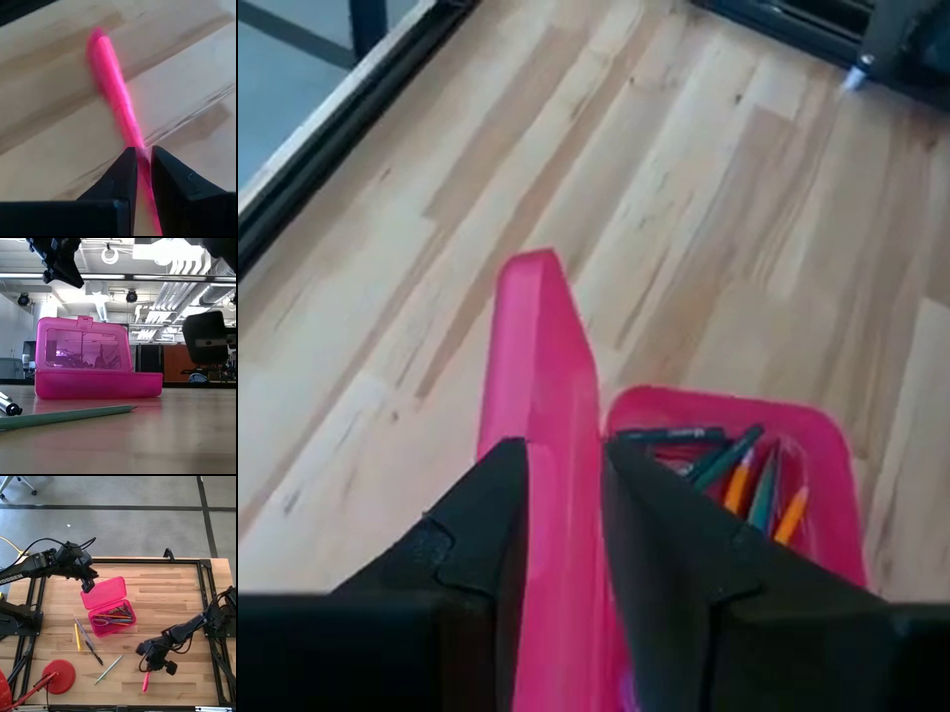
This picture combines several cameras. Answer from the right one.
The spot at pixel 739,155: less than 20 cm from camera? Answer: nope
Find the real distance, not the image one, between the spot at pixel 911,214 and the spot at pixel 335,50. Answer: Around 171.6 cm, point to point.
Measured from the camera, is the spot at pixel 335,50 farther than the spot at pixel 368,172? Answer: yep
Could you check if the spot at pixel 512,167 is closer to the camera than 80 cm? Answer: yep
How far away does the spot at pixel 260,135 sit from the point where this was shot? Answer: It's roughly 154.7 cm from the lens.
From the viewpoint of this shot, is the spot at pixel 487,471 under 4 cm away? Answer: nope
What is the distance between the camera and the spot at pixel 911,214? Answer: Estimated at 54.0 cm.
